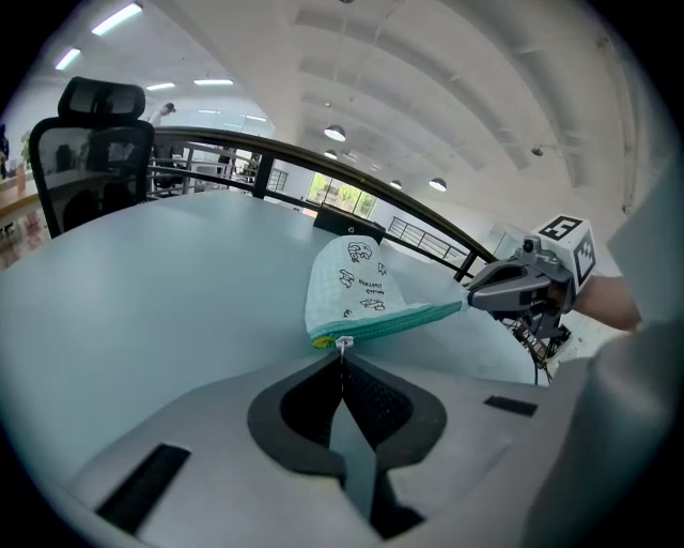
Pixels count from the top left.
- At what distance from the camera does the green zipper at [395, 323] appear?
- Approx. 145 mm
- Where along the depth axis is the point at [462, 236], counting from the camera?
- Approx. 888 mm
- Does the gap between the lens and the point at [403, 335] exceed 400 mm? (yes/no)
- No
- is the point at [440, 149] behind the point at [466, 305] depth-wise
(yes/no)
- Yes
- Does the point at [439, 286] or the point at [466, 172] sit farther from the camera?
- The point at [466, 172]
